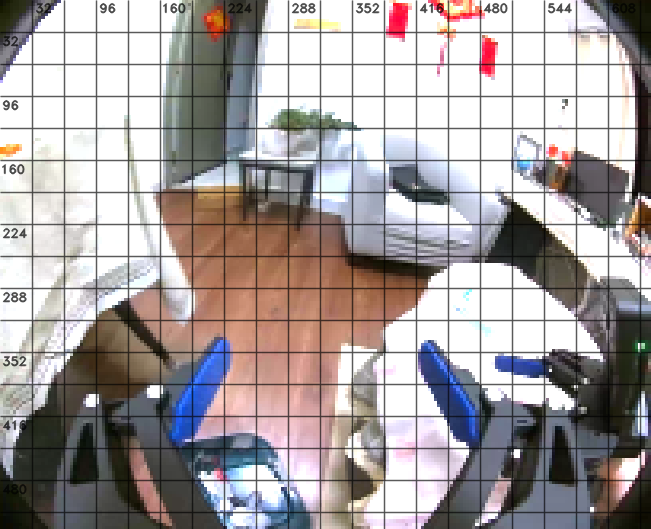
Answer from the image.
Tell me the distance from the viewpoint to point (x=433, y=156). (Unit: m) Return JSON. {"estimate_m": 1.28}
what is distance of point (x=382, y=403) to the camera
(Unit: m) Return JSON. {"estimate_m": 0.23}
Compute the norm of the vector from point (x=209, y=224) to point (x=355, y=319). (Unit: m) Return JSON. {"estimate_m": 1.03}
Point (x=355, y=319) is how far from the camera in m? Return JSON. {"estimate_m": 0.96}
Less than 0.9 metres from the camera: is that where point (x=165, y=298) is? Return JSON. {"estimate": true}
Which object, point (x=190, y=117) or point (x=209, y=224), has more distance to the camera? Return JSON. {"estimate": "point (x=190, y=117)"}
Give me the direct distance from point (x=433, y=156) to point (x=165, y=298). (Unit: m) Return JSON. {"estimate_m": 1.48}
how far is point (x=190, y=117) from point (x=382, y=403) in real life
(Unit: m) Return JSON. {"estimate_m": 2.43}
